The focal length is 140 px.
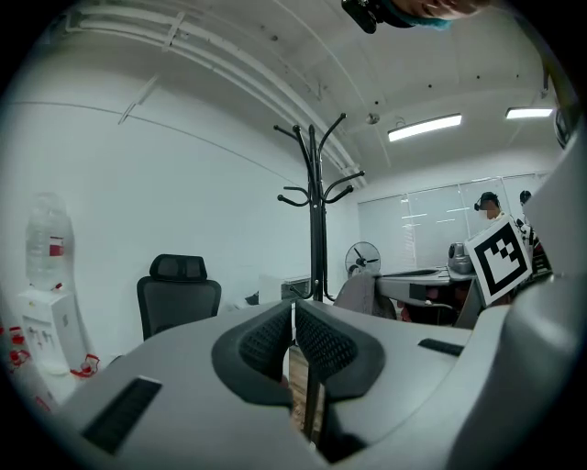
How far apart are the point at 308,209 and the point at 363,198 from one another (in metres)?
1.68

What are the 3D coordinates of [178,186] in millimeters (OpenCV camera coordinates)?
(-886, -364, 865)

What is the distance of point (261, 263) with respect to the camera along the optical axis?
4.501 feet

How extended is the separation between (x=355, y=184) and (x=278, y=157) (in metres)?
1.96

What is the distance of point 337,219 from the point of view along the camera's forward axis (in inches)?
105.94

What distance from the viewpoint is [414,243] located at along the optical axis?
2.16 metres

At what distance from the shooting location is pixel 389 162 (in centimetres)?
230.6

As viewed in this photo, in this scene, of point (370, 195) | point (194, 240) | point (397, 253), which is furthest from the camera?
point (370, 195)

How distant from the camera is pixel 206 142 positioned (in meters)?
1.03

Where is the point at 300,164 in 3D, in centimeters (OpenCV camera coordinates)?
(11.4, -108.4, 204.5)

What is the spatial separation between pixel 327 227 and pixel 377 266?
1.25 meters

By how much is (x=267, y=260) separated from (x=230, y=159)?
1.09 metres

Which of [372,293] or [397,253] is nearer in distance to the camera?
[372,293]

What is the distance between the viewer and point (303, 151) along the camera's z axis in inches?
15.31

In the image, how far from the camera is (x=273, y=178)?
1603 millimetres

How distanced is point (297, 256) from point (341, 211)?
5.604 feet

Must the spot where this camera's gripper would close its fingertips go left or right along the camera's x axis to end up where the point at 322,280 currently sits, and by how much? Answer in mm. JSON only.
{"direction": "right", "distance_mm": 88}

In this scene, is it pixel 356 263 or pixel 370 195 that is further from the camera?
pixel 370 195

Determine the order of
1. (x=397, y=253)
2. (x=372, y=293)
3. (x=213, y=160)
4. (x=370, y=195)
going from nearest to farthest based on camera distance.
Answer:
(x=372, y=293) → (x=213, y=160) → (x=397, y=253) → (x=370, y=195)

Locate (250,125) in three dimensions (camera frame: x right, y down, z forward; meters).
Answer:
(-0.515, -1.326, 1.405)

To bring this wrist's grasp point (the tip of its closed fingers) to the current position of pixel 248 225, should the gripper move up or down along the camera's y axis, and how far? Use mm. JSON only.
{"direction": "up", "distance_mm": 135}

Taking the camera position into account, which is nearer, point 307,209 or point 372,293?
point 372,293

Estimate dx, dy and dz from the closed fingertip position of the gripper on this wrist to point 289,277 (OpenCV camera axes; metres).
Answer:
(-0.035, 0.270, 0.886)

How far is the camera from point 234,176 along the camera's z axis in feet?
4.04

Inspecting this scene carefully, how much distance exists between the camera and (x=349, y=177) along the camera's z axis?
0.52 meters

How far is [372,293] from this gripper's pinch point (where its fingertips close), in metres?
0.12

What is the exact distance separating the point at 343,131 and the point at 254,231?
2270mm
